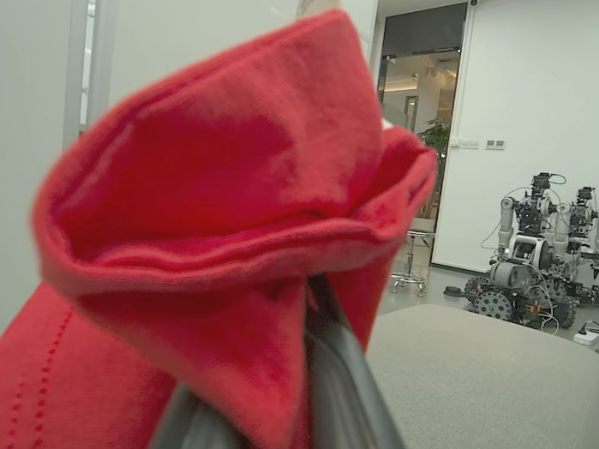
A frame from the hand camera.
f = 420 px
Weighing the spot at (469, 74) against the spot at (44, 97) for camera distance, the nearer is the spot at (44, 97).
In this image, the depth of the spot at (573, 68) is roughly 12 ft.
Looking at the seat at (486, 369) and the spot at (428, 318), the camera sits closer to the seat at (486, 369).
The distance separating the spot at (44, 97) and the seat at (486, 369) is roughly 3 ft.
In this image, the depth of the spot at (531, 139) is roughly 12 ft.
The spot at (251, 15) sits 3 ft from the camera.
The scene depth at the spot at (579, 38) is 12 ft.
